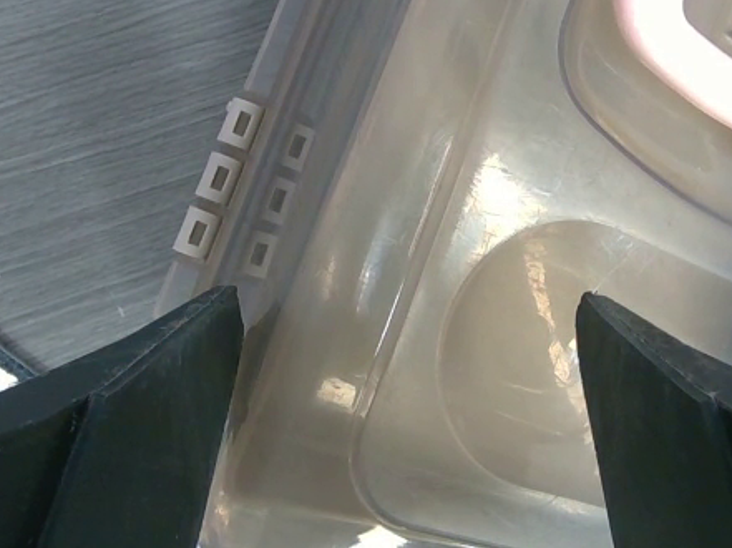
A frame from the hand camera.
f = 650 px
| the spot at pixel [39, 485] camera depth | 74mm |
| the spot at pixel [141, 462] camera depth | 100mm |
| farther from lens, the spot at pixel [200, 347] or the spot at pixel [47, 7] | The spot at pixel [47, 7] |
